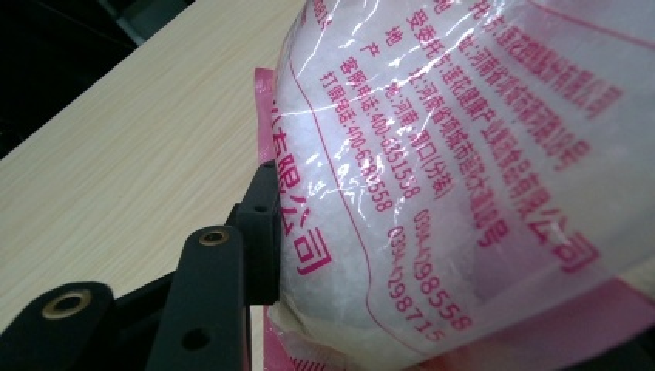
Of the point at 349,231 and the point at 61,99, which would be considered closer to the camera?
the point at 349,231

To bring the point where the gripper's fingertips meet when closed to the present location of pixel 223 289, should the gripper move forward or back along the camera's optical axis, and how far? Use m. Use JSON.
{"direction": "back", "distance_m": 0.056}

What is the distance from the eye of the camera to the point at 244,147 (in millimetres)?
240

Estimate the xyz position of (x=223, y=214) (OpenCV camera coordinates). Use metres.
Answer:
(-0.066, 0.018, 0.213)

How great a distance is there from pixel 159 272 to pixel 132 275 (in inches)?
0.90

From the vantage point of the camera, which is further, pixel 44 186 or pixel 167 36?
pixel 167 36

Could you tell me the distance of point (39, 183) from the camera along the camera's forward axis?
328 millimetres

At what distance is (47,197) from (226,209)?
0.216 meters

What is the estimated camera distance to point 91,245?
0.809 feet

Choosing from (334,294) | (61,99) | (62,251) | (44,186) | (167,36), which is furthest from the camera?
(61,99)

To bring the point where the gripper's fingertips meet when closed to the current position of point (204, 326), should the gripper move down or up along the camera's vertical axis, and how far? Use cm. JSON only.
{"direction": "down", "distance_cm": 1.9}

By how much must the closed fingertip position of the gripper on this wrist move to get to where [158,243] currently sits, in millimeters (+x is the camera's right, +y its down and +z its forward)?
(-122, 36, 110)

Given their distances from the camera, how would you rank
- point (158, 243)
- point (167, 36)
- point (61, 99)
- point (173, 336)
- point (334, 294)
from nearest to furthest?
point (173, 336) → point (334, 294) → point (158, 243) → point (167, 36) → point (61, 99)

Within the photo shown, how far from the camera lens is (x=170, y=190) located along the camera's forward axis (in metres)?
0.246

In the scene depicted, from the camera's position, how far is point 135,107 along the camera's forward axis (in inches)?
13.28

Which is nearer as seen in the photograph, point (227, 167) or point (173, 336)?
point (173, 336)

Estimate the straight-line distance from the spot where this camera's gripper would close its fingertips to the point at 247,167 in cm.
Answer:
13.4

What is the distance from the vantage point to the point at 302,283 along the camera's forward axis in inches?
2.96

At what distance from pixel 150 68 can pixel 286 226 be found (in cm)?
37.8

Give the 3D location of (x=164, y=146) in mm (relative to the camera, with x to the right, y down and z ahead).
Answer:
(-136, -33, 279)

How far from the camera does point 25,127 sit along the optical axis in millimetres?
1474

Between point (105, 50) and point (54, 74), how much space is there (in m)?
0.396

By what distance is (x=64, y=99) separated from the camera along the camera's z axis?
1.365 metres

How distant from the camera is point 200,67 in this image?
0.332 meters

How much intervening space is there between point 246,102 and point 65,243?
0.587ft

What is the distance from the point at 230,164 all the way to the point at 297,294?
0.176 meters

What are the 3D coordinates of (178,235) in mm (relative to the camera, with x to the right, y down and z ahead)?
(-97, 33, 218)
